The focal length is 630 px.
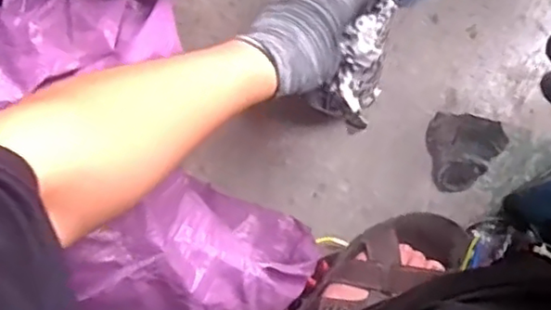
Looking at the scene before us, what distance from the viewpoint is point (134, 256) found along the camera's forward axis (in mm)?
569

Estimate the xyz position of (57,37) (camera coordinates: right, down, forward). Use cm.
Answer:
(-18.3, -10.0, 54.8)

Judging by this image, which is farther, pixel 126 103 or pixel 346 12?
pixel 346 12

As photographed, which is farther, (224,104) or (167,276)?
(167,276)

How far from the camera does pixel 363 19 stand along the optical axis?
61.7 cm

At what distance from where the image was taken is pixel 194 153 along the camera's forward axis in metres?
0.834

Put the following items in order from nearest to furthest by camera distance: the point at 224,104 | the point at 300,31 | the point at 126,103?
1. the point at 126,103
2. the point at 224,104
3. the point at 300,31

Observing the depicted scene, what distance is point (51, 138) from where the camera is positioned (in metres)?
0.384

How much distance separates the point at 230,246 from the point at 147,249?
0.301 feet

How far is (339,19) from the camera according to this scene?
573 mm

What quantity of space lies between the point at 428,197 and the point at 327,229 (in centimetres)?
13.6

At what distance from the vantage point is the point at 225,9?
845mm

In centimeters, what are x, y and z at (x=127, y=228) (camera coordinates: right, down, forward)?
(-12.9, 6.5, 56.3)

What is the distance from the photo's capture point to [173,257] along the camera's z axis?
1.919 ft

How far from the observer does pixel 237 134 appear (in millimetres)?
839

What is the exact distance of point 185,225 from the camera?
0.608 meters

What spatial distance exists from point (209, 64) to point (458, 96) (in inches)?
16.96

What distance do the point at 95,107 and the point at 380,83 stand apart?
475 millimetres

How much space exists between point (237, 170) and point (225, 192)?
0.109 ft

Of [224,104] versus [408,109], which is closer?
[224,104]

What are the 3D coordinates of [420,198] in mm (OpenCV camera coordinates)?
(187, 56, 797)

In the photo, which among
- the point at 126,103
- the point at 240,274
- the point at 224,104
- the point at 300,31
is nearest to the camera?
the point at 126,103

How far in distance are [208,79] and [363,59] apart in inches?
8.05
